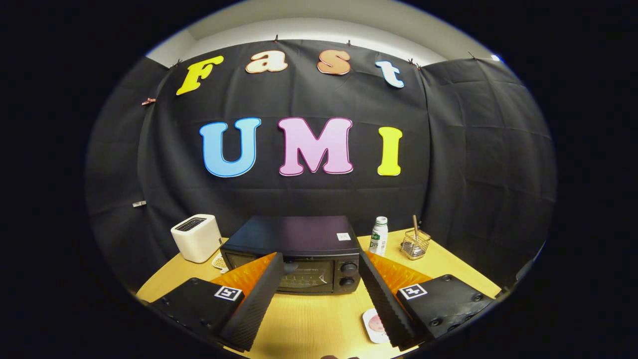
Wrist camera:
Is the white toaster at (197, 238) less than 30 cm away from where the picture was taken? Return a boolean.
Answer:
False
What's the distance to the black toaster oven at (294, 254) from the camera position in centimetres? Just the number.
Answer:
30.7
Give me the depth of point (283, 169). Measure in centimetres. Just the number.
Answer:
75.1
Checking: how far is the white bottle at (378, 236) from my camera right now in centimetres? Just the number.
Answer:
48.3
